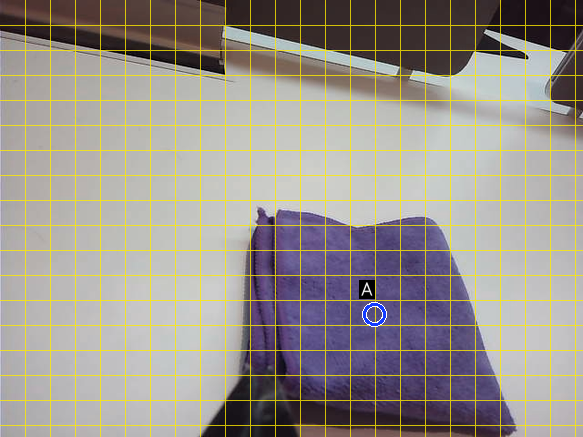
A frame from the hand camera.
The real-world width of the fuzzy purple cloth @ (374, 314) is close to 142 mm.
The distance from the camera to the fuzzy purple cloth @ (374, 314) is 246 mm.
